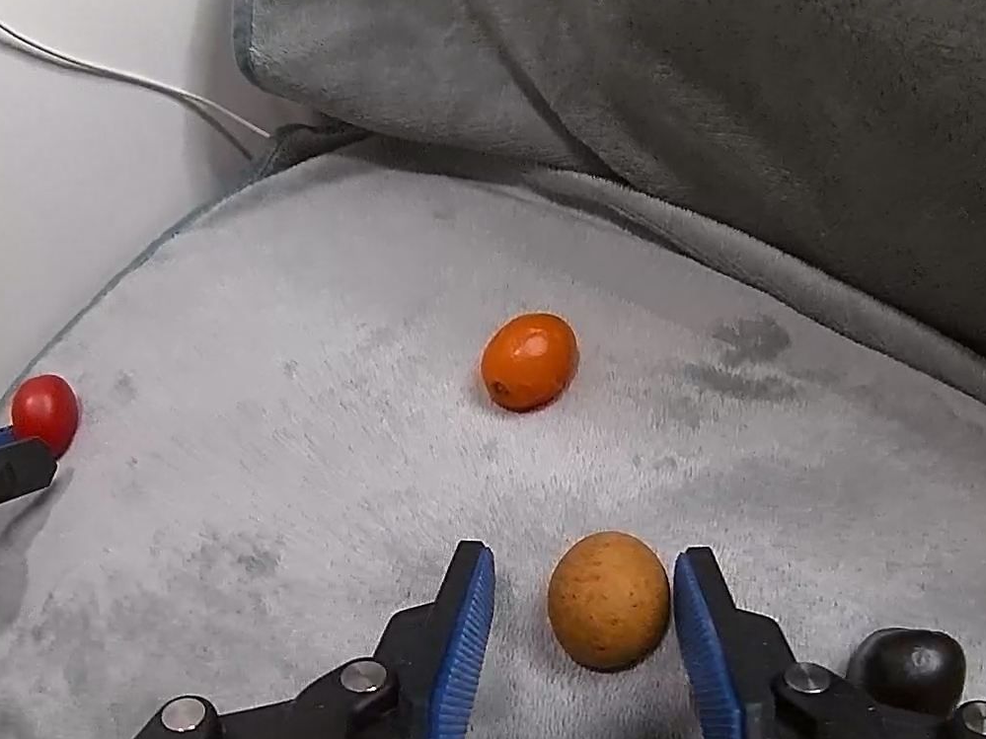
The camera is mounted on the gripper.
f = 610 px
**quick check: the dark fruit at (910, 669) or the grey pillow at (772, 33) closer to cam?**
dark fruit

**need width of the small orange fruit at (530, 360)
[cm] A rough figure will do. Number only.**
3

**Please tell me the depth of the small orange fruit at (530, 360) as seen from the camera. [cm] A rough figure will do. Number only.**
16

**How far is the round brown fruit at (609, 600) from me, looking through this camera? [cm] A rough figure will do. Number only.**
11

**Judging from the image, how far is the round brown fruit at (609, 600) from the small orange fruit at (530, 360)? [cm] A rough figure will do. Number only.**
7

